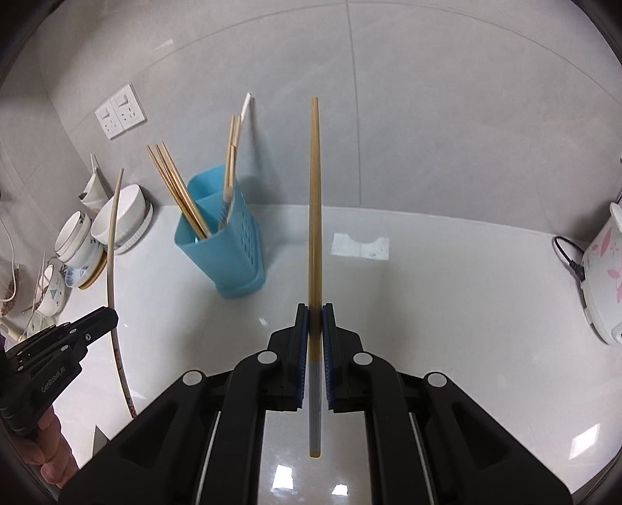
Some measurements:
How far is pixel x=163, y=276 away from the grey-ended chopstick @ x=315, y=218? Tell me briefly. Close to 40.1 cm.
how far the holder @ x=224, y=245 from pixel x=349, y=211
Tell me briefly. About 23.4 cm apart.
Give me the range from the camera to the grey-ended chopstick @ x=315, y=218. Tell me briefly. Looks like 13.0 cm.
